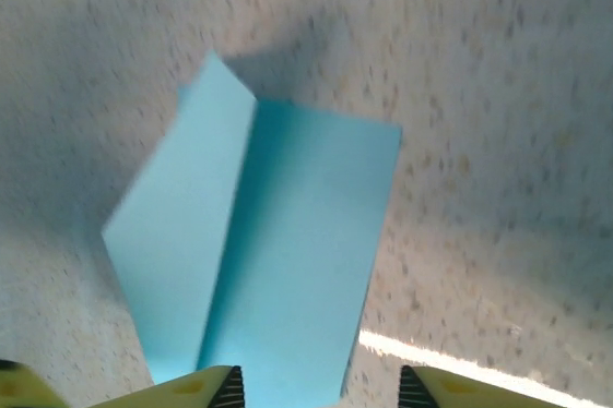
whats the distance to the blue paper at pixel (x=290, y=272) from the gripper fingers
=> 7.6 centimeters.
